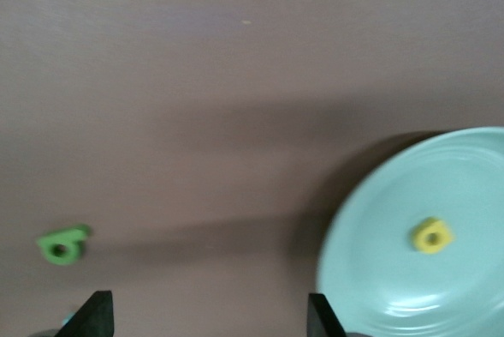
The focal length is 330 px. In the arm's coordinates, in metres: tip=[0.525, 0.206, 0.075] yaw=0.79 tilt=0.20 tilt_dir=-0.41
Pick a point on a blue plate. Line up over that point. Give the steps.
Blue plate: at (439, 303)
Going straight down, the gripper lands at: (210, 230)
Gap right in the picture ≈ 0.186 m
Gap up in the picture ≈ -0.074 m
Picture right, in the arm's axes = (cos(yaw), sin(yaw)) = (cos(0.79), sin(0.79)) = (0.704, 0.710)
Picture up, in the arm's axes = (-sin(yaw), cos(yaw)) = (-0.710, 0.704)
Move = gap right × picture right + gap up × picture up = 0.186 × (0.704, 0.710) + (-0.074) × (-0.710, 0.704) = (0.183, 0.080) m
Target = tip + move = (0.525, 0.206) + (0.183, 0.080) = (0.708, 0.286) m
Distance to move = √(0.183² + 0.080²) = 0.200 m
Already lined up (within 0.02 m)? 0.200 ≥ 0.02, so no
